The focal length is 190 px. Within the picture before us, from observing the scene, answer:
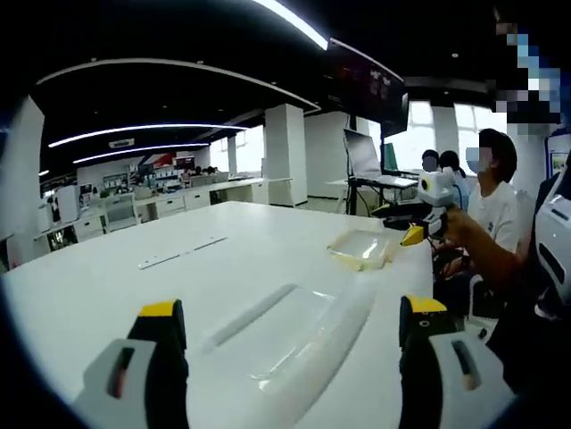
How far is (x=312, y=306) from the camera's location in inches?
10.75

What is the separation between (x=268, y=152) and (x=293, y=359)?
477.3cm

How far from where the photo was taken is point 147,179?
4.420 meters

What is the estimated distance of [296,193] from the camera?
182.60 inches

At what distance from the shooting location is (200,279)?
350 millimetres

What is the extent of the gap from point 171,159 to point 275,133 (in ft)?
12.952

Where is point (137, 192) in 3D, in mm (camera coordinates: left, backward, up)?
(2523, -2343, 353)

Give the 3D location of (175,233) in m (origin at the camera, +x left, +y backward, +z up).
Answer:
(0.453, -0.641, -0.078)

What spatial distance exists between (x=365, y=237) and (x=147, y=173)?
6.132m

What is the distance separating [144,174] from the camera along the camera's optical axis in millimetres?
4349

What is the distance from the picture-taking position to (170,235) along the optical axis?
2.037 feet

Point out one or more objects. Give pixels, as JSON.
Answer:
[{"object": "white table", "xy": [134, 295]}]

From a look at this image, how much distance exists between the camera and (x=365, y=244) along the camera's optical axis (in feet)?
1.583

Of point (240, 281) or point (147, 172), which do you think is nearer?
point (240, 281)

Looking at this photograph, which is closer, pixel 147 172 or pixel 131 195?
pixel 131 195

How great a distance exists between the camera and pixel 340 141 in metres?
4.735

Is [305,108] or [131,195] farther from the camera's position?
[305,108]

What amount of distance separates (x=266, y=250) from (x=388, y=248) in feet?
1.072
